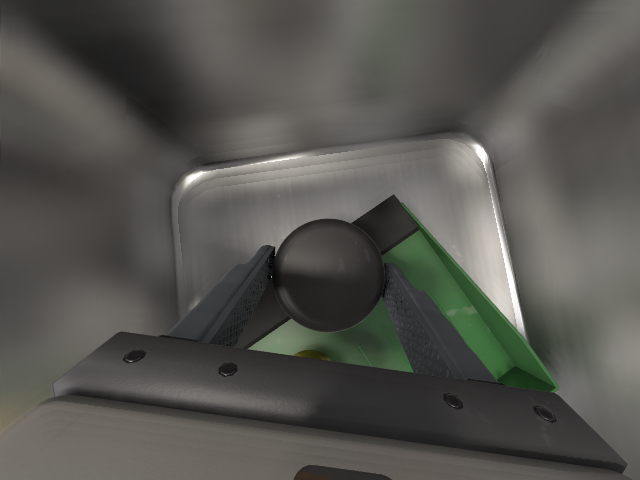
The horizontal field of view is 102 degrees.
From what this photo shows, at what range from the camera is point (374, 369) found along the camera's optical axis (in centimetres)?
7.3

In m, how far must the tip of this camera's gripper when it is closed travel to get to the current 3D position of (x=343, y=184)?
0.109

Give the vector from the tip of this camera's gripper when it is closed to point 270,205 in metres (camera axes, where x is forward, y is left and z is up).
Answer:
(0.067, 0.059, 0.059)

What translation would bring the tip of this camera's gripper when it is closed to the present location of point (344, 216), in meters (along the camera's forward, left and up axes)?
(0.067, -0.020, 0.048)

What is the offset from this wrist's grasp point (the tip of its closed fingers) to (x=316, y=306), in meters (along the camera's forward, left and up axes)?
(-0.030, 0.009, -0.023)

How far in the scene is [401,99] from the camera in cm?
21.5

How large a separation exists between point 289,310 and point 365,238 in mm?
73

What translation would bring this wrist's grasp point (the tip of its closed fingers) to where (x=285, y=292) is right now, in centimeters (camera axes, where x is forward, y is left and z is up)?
(-2.9, 3.0, -1.4)

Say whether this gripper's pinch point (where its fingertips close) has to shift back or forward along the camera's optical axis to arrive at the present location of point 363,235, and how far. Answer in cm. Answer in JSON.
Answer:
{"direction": "back", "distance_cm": 2.4}

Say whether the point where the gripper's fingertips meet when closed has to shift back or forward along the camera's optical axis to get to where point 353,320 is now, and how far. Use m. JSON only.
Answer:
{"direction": "back", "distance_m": 0.030}

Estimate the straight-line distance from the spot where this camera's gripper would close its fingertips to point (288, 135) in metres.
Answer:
0.132

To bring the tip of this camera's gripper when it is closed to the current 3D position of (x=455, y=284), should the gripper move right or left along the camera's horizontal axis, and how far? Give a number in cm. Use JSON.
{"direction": "right", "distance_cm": 13.3}

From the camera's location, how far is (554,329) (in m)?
0.234

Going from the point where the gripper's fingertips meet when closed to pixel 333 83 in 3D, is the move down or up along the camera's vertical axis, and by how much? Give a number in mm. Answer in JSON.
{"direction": "up", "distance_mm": 135}

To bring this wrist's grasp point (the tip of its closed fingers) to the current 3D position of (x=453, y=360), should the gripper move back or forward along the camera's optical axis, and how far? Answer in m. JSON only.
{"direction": "back", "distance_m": 0.108}

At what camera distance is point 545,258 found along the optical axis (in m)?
0.233

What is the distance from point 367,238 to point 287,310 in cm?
7.5

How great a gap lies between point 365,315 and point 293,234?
7.6 centimetres

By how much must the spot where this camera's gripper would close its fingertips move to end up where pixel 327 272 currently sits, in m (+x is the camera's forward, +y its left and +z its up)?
(-0.028, 0.001, 0.000)

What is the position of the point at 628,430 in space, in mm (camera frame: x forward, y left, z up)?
(188, -225, -139)
